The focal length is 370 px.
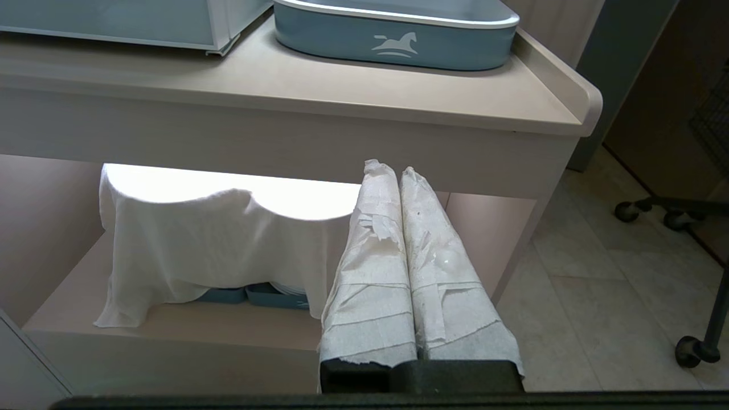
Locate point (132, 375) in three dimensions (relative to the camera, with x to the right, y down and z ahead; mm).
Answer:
(-495, 357, 778)

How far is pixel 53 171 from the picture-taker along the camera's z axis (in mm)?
712

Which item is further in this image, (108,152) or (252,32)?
(252,32)

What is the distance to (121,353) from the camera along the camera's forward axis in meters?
0.721

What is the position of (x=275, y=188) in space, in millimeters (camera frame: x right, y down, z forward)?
(-153, -34, 634)

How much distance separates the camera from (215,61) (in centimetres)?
42.5

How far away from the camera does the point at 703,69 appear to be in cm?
160.4

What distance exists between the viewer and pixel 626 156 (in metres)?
2.032

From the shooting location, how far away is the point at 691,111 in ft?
5.472

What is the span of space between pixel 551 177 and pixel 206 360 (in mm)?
700

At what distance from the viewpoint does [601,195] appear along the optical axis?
5.855 feet

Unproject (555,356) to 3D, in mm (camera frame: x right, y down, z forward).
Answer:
(612, 473, 1160)

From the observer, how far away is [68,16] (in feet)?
1.292

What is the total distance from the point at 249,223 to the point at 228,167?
0.700 ft

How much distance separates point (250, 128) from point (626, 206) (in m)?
1.840

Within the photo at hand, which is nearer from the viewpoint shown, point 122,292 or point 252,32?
point 252,32

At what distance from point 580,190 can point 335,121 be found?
5.867 ft

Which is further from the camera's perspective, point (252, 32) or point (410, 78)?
point (252, 32)

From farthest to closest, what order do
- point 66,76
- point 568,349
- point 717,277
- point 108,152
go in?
1. point 717,277
2. point 568,349
3. point 108,152
4. point 66,76

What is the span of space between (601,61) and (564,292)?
109.9 cm

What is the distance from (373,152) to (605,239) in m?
1.564

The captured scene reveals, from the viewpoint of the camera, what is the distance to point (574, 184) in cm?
182.8

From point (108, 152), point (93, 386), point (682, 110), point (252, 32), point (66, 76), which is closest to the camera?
point (66, 76)
